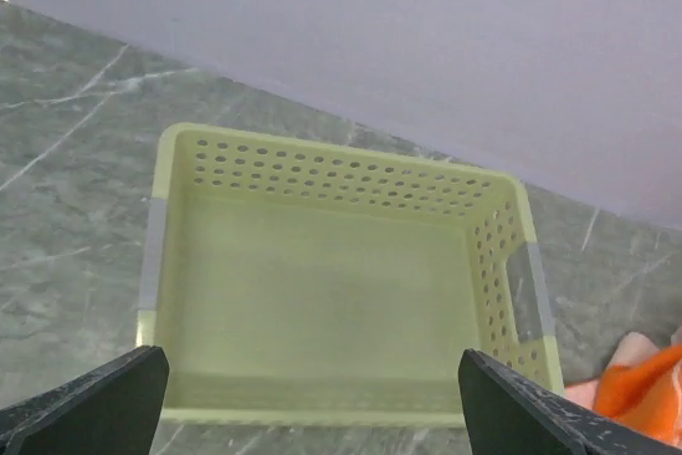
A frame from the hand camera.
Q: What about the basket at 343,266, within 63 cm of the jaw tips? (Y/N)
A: Y.
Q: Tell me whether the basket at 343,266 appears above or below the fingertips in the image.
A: Above.
